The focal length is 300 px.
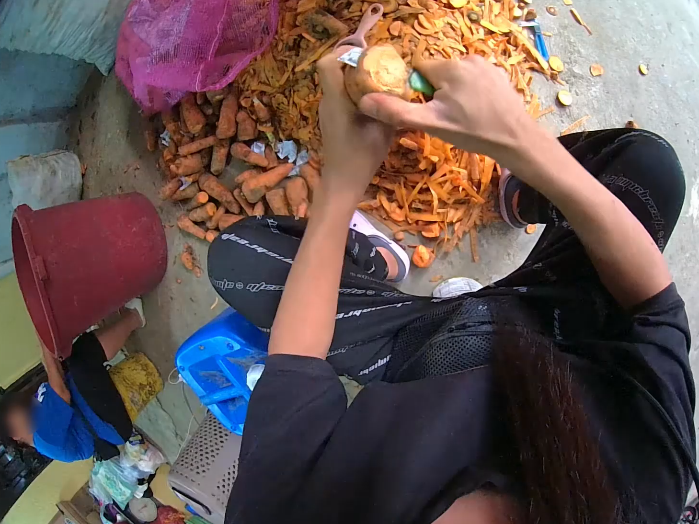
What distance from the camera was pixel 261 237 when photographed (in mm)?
339

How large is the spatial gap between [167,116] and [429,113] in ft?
2.626

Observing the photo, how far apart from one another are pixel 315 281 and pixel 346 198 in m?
0.086

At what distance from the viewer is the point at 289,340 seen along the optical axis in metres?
0.301

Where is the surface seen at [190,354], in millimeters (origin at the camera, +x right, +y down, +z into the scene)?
(-327, 184, 516)

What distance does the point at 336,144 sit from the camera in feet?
0.762

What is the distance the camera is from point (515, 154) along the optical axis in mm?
180

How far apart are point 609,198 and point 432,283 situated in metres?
0.555

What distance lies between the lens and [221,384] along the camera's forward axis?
0.579 m

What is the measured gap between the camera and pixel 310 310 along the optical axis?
0.294 meters

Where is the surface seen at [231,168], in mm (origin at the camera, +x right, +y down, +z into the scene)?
(-338, -265, 766)

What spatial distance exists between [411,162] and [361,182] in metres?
0.374

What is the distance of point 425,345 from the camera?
1.046 ft

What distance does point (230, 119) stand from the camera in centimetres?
63.6

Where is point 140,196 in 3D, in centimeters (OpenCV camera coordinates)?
(-78.4, -24.1, 87.4)

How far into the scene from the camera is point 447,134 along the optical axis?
0.618ft

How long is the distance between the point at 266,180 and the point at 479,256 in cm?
55.3

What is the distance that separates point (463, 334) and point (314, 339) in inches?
6.24
